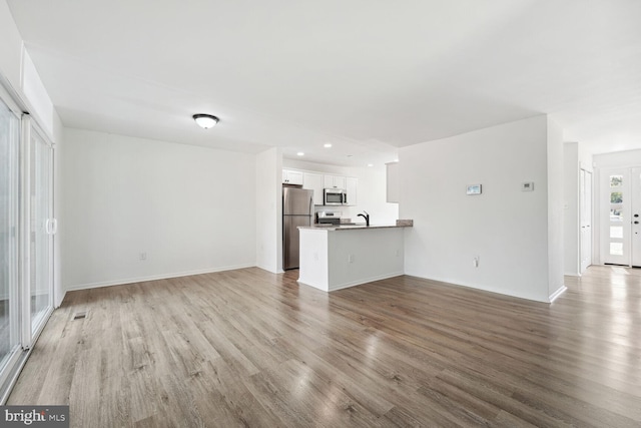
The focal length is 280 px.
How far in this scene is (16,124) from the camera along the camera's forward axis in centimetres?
224

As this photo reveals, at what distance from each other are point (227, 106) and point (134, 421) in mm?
3124

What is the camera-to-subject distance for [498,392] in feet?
5.92

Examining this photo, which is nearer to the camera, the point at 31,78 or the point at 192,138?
the point at 31,78

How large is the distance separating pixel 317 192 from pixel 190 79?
14.9ft

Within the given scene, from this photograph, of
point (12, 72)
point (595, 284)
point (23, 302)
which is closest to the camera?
point (12, 72)

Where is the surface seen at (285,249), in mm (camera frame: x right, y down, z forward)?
(-720, 730, 5812)

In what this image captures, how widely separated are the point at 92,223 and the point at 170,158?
1629 millimetres

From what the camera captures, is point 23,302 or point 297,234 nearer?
point 23,302

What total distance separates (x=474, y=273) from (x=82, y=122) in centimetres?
632

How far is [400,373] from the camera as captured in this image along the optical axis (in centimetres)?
203

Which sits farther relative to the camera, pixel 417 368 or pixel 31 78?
pixel 31 78

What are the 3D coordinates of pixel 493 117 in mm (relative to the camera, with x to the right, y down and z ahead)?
(2332, -1298, 3768)

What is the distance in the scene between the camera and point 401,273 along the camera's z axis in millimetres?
5336

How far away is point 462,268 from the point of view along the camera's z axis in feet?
14.9

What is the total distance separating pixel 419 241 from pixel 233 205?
3.81 metres

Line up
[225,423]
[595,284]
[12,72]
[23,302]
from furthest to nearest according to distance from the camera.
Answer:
[595,284] → [23,302] → [12,72] → [225,423]

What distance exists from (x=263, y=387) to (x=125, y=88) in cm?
319

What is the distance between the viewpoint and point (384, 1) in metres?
1.75

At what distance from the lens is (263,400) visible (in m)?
1.75

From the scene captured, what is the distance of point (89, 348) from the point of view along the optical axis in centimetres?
245

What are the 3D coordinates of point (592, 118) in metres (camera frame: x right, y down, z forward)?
(3.73, -1.31, 3.83)

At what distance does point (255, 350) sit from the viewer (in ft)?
7.84
